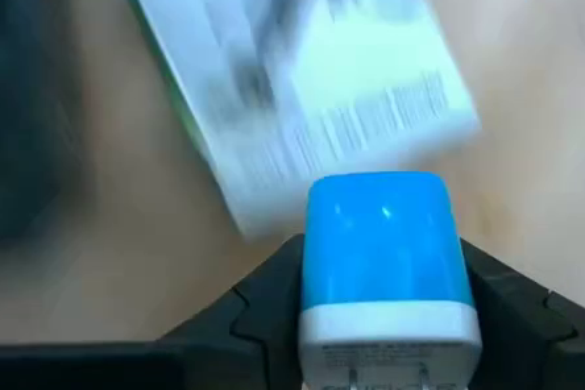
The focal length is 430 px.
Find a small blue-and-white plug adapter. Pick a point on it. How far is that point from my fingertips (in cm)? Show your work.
Where the fingertips would meet: pixel (377, 255), depth ≈ 11.0 cm
Small blue-and-white plug adapter: pixel (389, 316), depth ≈ 7.3 cm
Forward = object depth - fingertip depth = 7.3 - 11.0 = -3.7 cm
Right of the fingertips ≈ -0.1 cm
Down from the fingertips ≈ 0.4 cm
Distance = √(forward² + right² + down²) = √((-3.7)² + (-0.1)² + 0.4²) = 3.7 cm
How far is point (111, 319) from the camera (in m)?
0.139
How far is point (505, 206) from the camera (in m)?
0.192
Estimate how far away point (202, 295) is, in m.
0.148
